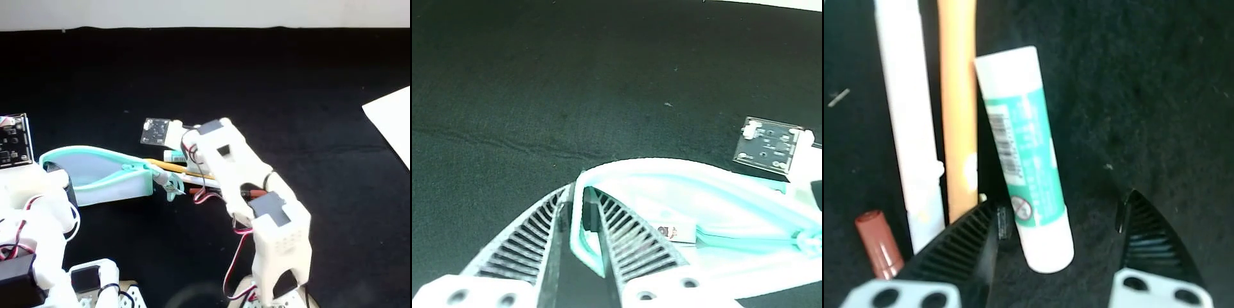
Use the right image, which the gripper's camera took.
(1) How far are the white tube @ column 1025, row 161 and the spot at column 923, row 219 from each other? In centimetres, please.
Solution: about 5.2 centimetres
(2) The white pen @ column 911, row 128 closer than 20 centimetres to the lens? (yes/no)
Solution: yes
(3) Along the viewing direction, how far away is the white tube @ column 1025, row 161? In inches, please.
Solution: about 4.4 inches
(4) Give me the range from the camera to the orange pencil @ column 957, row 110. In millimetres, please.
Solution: about 113 millimetres
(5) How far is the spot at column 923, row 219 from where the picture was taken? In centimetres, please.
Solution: about 12.4 centimetres
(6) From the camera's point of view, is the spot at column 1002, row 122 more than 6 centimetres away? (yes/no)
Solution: yes
